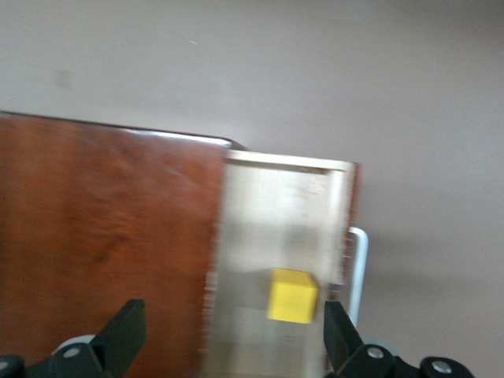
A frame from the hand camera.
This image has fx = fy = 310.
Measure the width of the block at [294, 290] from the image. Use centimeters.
I'd say 5.6 cm.
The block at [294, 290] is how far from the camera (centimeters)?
The block at [294, 290] sits about 36.7 cm away.
